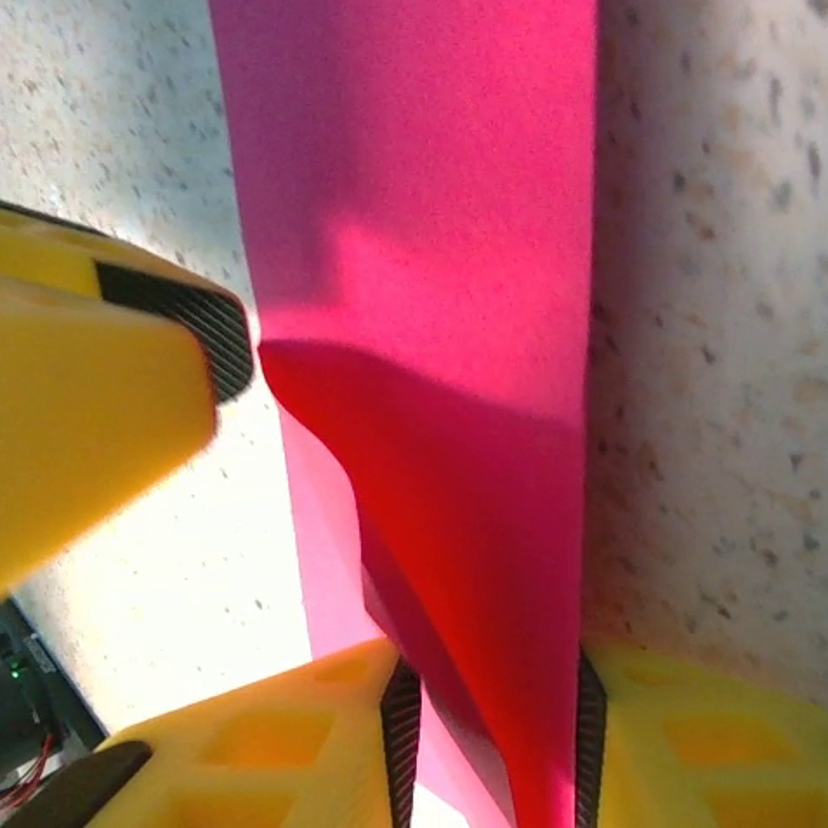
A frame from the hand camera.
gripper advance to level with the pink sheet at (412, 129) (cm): 3.3
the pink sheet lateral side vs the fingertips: left
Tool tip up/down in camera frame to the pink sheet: up
